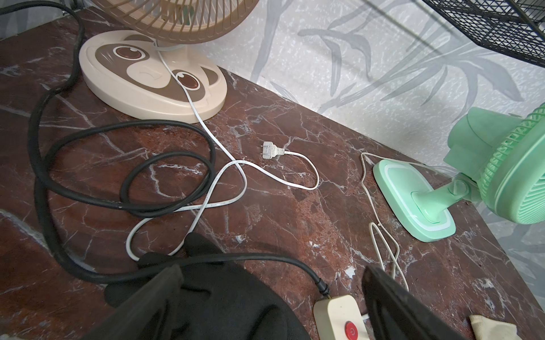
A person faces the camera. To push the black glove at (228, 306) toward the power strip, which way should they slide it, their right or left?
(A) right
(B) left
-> (B)
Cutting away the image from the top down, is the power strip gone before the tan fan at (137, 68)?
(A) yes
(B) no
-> (B)
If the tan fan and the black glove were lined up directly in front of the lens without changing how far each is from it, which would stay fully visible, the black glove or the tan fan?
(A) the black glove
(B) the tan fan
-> (A)
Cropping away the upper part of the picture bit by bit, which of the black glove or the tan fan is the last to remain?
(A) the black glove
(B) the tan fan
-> (A)
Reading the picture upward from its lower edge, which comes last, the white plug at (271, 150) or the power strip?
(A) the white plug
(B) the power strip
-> (A)
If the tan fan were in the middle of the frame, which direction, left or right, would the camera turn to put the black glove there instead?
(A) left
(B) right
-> (B)
